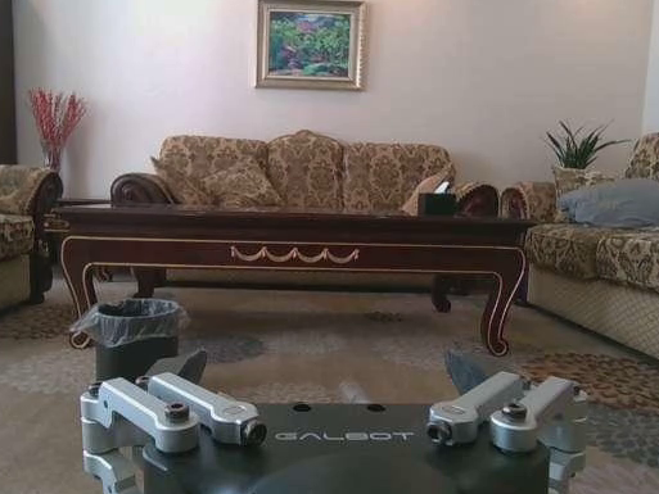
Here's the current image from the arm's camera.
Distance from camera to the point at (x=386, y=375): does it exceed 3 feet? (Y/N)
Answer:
Y
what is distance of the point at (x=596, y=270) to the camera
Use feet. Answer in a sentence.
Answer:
The camera is 6.8 feet from the point at (x=596, y=270).
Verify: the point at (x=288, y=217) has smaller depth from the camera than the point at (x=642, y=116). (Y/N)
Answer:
Y
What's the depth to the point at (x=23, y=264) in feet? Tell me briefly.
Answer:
7.3 feet.
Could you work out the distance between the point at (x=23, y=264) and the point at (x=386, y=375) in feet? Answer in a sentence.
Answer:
They're about 5.7 feet apart.
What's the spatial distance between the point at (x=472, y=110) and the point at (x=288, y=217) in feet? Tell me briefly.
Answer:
Roughly 8.7 feet in a straight line.
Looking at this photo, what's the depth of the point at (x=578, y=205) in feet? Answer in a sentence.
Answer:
It's 7.6 feet away.
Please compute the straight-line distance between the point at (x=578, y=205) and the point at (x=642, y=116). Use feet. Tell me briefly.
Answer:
~7.4 feet
